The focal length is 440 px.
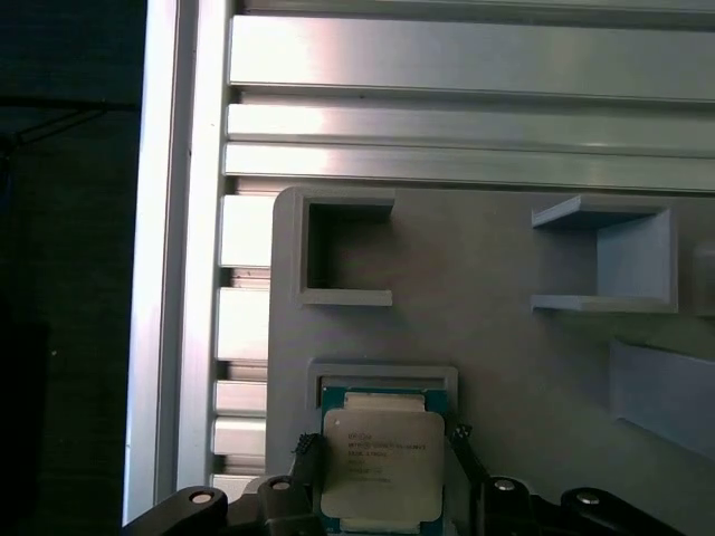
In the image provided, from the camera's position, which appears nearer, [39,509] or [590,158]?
[590,158]

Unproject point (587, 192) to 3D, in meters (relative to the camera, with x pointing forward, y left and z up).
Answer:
(0.191, -0.100, 0.035)

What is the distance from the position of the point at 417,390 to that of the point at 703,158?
16.2 centimetres

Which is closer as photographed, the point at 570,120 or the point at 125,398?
the point at 570,120

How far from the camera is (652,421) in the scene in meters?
0.159

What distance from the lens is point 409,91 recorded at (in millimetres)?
192

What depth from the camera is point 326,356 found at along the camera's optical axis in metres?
0.183

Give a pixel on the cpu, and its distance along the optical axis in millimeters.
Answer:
[380,470], 153 millimeters

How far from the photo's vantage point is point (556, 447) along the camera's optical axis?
18.1 cm

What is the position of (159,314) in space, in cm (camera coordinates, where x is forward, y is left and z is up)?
(18.9, 8.5, -1.7)

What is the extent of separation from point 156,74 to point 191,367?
5.07 inches

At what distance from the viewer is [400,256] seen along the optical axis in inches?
7.26

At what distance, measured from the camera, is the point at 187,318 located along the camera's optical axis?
0.191m

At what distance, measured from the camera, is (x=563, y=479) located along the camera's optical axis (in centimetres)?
18.1

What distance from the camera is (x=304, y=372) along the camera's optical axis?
0.182m

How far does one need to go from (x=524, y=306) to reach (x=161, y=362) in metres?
0.156

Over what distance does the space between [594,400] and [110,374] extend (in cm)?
109.1
